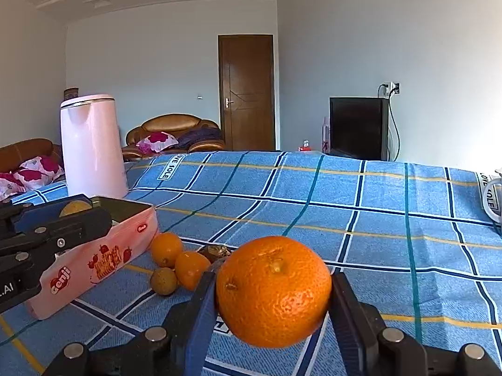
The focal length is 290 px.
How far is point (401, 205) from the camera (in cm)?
41.3
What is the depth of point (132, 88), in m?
3.779
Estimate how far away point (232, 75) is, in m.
4.180
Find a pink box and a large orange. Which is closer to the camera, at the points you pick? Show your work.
Pink box: pixel (88, 263), depth ~ 24.4 cm
Large orange: pixel (272, 284), depth ~ 9.7 cm
Comparison: 9.7 < 24.4
Closer: large orange
